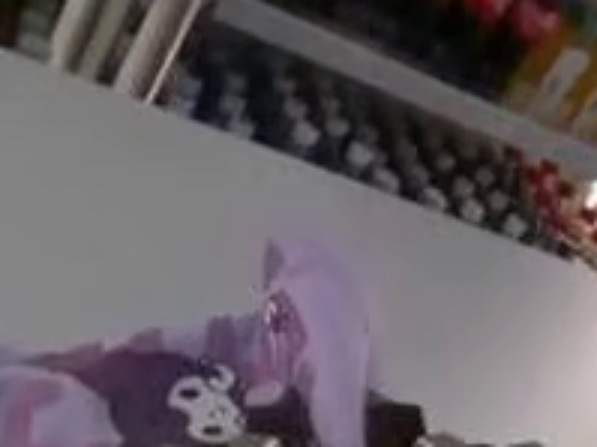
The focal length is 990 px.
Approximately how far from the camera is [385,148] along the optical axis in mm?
1421

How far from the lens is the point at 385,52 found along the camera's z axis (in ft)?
3.95

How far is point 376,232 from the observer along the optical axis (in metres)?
0.60

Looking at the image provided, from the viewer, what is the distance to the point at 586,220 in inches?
59.89

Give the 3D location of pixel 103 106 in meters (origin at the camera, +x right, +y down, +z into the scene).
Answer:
(-0.109, -0.065, 0.548)

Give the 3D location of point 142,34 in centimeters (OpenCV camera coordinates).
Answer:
(-15.9, -19.3, 100.0)

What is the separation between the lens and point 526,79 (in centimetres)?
128.9

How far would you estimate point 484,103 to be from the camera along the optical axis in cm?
125.8

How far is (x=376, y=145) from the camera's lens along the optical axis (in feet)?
4.66

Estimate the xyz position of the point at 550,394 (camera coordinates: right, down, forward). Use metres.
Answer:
(0.140, 0.094, 0.558)

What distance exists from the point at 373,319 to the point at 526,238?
97.5cm

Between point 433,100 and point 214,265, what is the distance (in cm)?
81.8

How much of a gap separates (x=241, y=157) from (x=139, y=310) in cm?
18.6

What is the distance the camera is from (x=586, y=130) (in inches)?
52.89

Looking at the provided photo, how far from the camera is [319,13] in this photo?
1.17m
